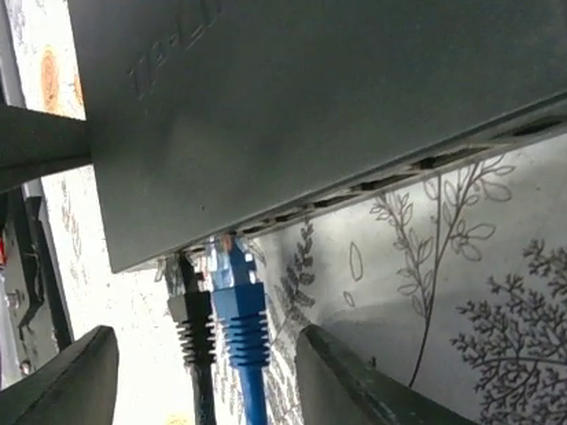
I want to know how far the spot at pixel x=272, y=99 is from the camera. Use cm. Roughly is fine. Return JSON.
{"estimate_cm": 12}

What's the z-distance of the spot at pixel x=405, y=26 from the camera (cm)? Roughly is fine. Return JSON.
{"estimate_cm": 9}

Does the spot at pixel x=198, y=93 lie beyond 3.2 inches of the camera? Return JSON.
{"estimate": true}

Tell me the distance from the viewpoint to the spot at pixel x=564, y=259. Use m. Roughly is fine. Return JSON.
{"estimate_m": 0.10}

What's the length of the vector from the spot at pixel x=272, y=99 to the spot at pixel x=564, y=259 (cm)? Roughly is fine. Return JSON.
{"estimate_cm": 6}

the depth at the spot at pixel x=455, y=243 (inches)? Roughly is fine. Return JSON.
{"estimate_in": 5}

